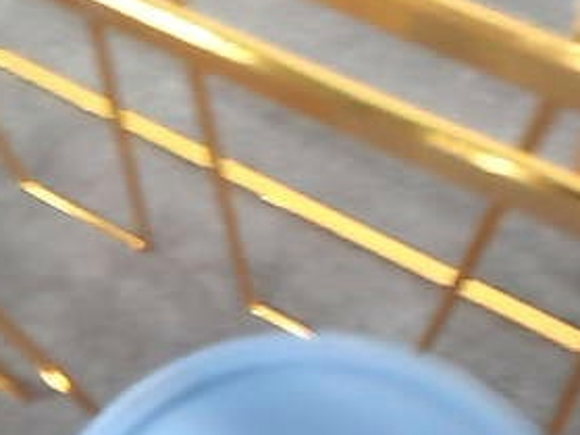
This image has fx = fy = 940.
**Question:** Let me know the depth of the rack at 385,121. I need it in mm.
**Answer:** 89 mm

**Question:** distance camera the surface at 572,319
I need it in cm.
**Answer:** 24.9 cm

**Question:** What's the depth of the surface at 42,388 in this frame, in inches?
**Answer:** 9.6 in

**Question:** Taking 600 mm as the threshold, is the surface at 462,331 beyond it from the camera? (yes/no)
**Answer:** no

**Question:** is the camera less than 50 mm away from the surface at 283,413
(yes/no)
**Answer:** no

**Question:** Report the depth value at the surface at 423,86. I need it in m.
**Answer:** 0.288 m

